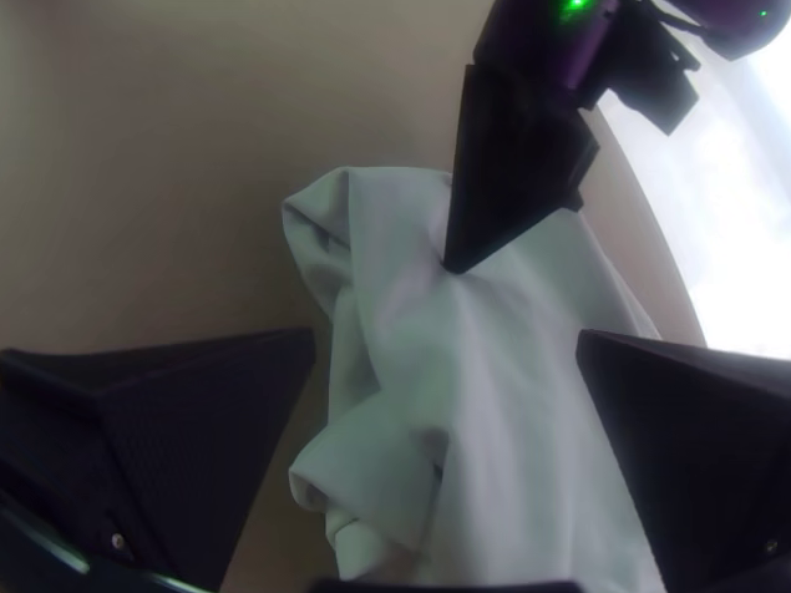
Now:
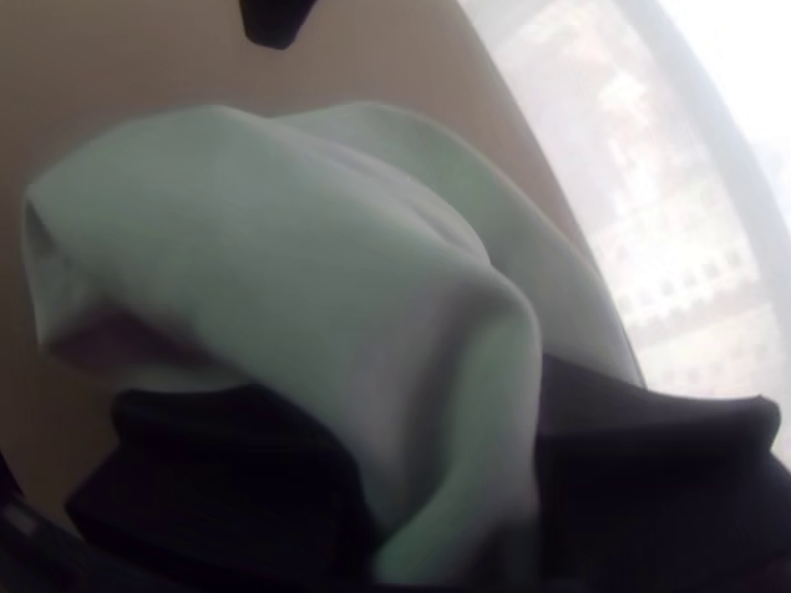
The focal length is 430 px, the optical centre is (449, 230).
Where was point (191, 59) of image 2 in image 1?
[400, 164]
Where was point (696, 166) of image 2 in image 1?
[779, 234]
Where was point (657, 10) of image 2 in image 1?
[743, 90]
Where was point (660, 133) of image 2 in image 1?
[748, 205]
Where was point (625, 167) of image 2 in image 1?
[718, 236]
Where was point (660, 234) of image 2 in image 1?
[747, 297]
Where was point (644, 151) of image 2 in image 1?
[734, 221]
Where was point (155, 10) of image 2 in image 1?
[363, 120]
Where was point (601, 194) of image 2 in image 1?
[696, 261]
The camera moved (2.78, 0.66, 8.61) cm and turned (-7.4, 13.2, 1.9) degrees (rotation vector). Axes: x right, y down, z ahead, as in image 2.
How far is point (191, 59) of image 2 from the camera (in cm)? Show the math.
Same point in image 1: (400, 164)
Lens distortion: too large to triangulate
Depth ≈ 16.3 cm
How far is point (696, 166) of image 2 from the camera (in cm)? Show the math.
Same point in image 1: (779, 234)
Lens distortion: too large to triangulate
Depth ≈ 49.7 cm
